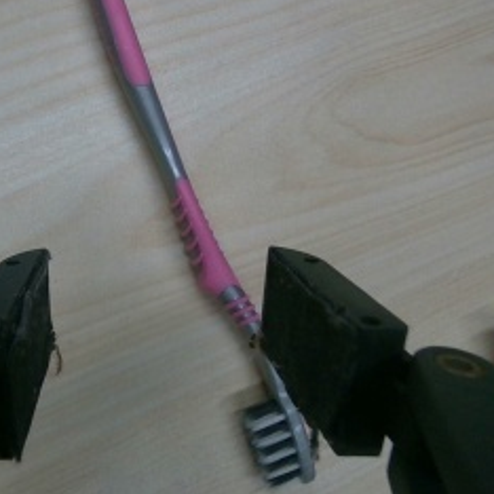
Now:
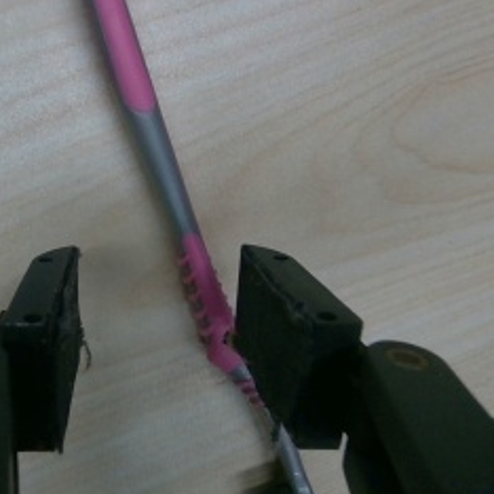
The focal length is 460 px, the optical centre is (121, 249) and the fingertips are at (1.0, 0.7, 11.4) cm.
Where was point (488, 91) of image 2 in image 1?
[403, 83]
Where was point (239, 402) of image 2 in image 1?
[230, 328]
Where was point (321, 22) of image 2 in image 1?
[273, 30]
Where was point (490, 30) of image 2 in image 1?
[398, 38]
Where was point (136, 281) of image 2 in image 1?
[138, 225]
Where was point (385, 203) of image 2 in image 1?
[332, 166]
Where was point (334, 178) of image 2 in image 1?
[291, 146]
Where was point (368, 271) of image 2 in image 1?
[324, 220]
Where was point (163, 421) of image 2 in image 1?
[158, 349]
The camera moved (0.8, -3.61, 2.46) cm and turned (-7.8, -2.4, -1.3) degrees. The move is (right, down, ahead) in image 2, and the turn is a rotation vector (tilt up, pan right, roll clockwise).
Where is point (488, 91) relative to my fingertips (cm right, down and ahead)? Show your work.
Same point in image 1: (403, 83)
Lens distortion: small
Corrected for the turn = (403, 83) rotated by (7.8, 2.4, 1.3) degrees = (454, 9)
Parallax in y = 9 - 91 = -82 px
Pixels from centre = 9 - 249 = -240 px
Depth = (focal length × move down - pixels from centre × move ahead) / parallax = (460 × (-3.61) - (-240) × 2.46) / (-82) = (-1660.6 - (-590.4)) / (-82) = -1070.2 / (-82) = 13.1 cm
Right of the camera = (x - centre x) × depth / focal length = (488 - 121) × 13.1 / 460 = 10.5 cm
Down from the camera = (y - centre y) × depth / focal length = (91 - 249) × 13.1 / 460 = -4.5 cm
Offset = (right, down, depth) - fingertips = (10.5, -4.5, 13.1) - (1.0, 0.7, 11.4) = (9.5, -5.2, 1.7) cm
Between the fingers? no
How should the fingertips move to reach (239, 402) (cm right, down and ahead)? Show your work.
Same point in image 1: (230, 328)
Lens distortion: small
Corrected for the turn = (230, 328) rotated by (7.8, 2.4, 1.3) degrees = (248, 268)
Parallax in y = 268 - 402 = -134 px
Pixels from centre = 268 - 249 = 19 px
Depth = (focal length × move down - pixels from centre × move ahead) / parallax = (460 × (-3.61) - 19 × 2.46) / (-134) = (-1660.6 - 46.74) / (-134) = -1707.34 / (-134) = 12.7 cm
Right of the camera = (x - centre x) × depth / focal length = (239 - 121) × 12.7 / 460 = 3.3 cm
Down from the camera = (y - centre y) × depth / focal length = (402 - 249) × 12.7 / 460 = 4.2 cm
Offset = (right, down, depth) - fingertips = (3.3, 4.2, 12.7) - (1.0, 0.7, 11.4) = (2.3, 3.5, 1.3) cm
Between the fingers? no
